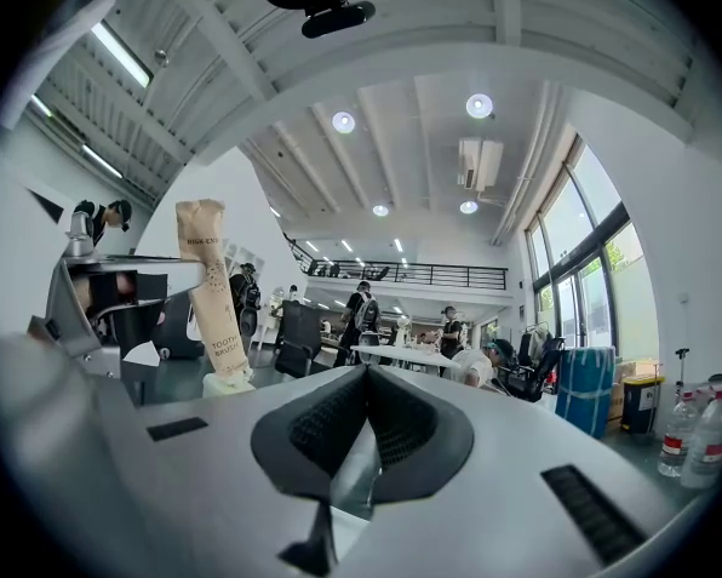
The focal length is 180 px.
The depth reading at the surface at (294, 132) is thirteen feet.
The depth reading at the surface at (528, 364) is nine feet.
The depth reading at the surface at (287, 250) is fifteen feet.
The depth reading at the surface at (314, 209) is twenty-three feet.
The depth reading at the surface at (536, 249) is twelve feet.
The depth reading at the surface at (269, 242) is thirteen feet.
